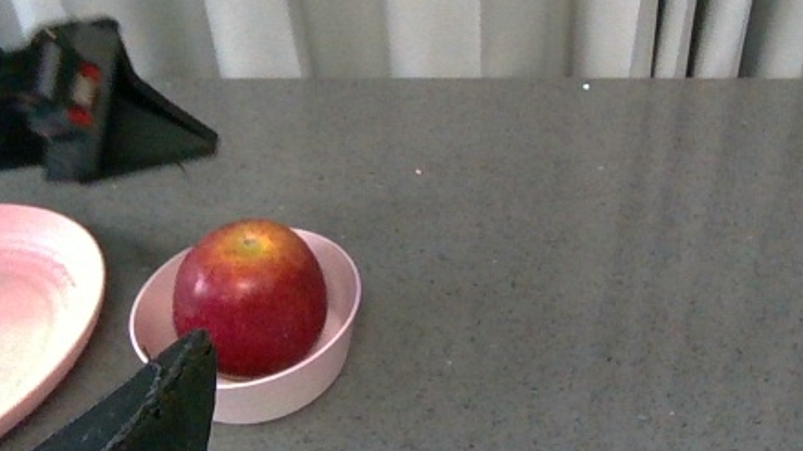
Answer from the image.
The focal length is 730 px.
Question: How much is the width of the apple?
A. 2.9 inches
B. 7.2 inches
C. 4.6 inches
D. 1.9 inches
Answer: A.

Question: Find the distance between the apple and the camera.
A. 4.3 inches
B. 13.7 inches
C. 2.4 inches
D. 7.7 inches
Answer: B.

